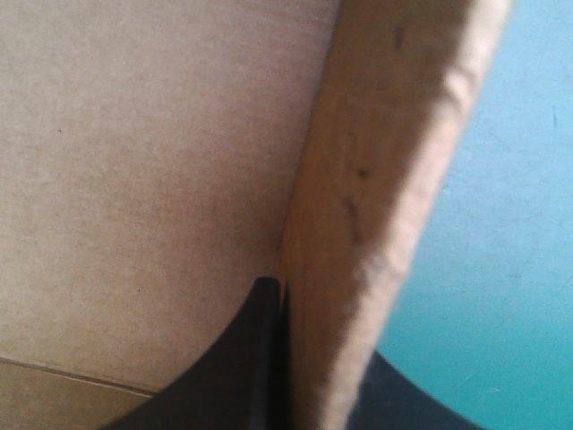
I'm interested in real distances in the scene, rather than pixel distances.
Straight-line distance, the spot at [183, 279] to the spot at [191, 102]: 2.7 inches.
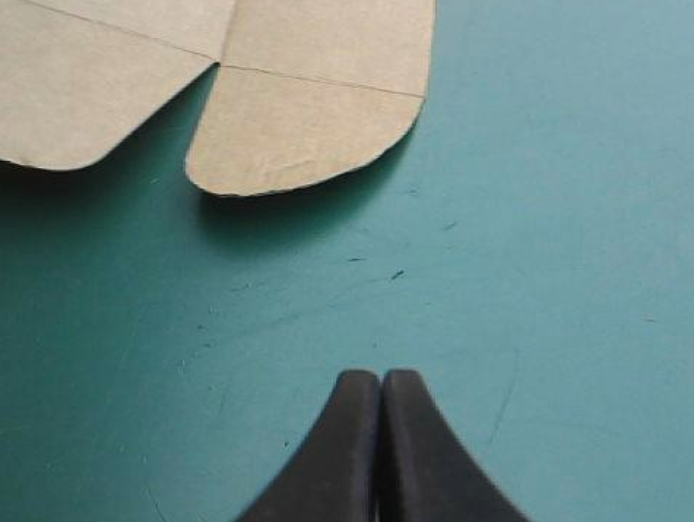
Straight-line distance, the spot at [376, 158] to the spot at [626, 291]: 4.7 inches.
